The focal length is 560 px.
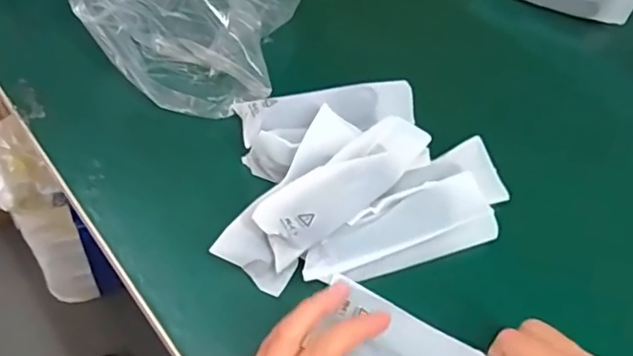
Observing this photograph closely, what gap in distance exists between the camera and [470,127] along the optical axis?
29.48 inches

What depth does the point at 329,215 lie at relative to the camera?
420 mm

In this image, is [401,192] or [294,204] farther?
[401,192]

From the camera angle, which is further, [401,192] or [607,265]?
[607,265]

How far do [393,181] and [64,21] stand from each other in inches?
15.00

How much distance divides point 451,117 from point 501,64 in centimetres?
8.7

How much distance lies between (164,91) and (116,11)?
88mm

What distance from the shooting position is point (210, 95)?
53.3 centimetres

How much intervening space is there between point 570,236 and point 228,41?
0.446m

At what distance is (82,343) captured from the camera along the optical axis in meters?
1.205

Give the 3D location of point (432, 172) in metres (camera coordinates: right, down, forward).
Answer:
(0.091, -0.005, 0.467)

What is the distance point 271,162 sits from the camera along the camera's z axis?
18.19 inches

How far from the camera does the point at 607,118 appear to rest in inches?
26.91

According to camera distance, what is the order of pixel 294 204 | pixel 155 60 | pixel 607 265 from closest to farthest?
1. pixel 294 204
2. pixel 155 60
3. pixel 607 265

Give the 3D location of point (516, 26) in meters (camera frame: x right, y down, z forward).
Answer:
(0.238, -0.184, 0.709)

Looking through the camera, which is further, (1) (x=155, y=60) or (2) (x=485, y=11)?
(2) (x=485, y=11)

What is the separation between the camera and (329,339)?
0.337 meters

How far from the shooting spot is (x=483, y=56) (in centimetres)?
72.5

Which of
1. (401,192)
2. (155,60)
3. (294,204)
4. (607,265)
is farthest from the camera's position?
(607,265)

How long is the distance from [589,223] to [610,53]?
0.191 m

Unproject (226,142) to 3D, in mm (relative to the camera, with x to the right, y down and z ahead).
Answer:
(-84, -33, 517)

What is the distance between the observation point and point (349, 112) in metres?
0.498

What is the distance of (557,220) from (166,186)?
45.3cm
